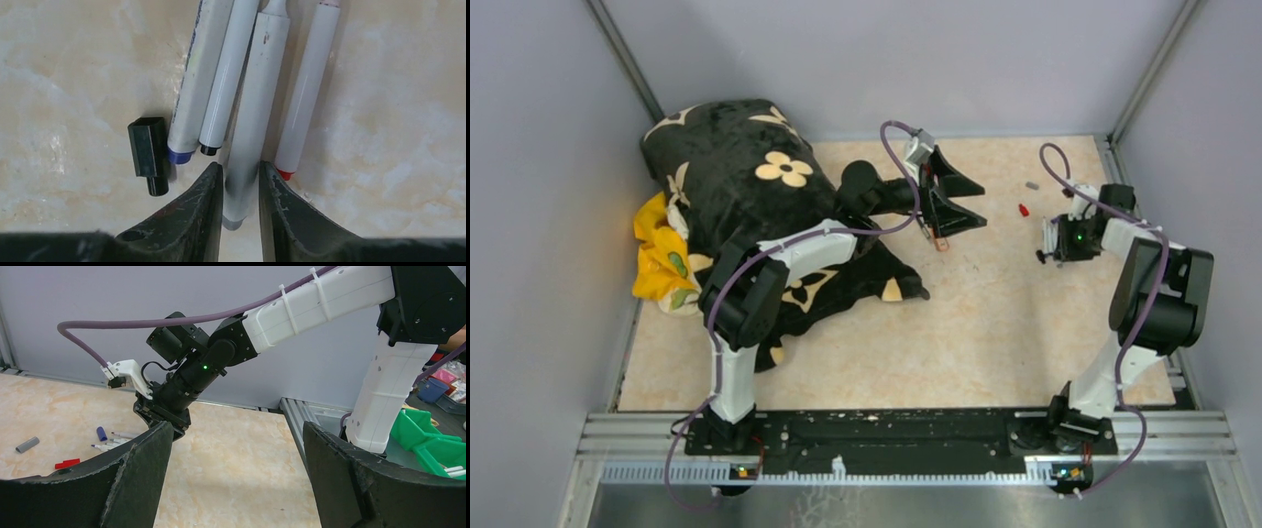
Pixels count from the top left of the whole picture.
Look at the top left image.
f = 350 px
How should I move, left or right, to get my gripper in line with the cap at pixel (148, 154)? Left
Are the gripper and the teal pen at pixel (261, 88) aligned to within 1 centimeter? Nope
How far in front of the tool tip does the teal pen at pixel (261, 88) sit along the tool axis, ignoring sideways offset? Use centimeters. About 1.6 centimeters
